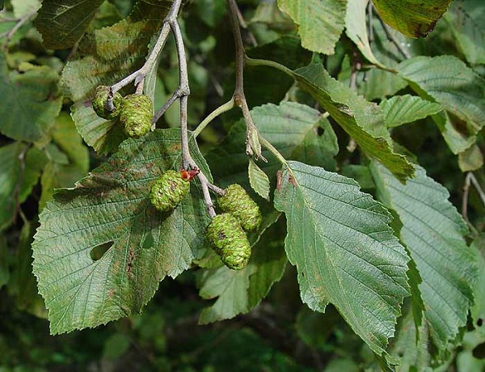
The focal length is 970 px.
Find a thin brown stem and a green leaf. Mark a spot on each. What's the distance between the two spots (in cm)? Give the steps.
Thin brown stem: at (183, 118), depth ~ 31.0 cm
Green leaf: at (116, 231), depth ~ 33.4 cm
Gap across the image ~ 4.5 cm
Depth gap = 33.4 - 31.0 = 2.4 cm
Distance = sqrt(gap across the image**2 + depth gap**2) = sqrt(4.5**2 + 2.4**2) = 5.1 cm
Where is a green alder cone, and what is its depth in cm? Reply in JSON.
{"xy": [229, 241], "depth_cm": 30.2}
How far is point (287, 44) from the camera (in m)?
0.42
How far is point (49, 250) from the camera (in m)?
0.33
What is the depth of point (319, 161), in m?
0.38
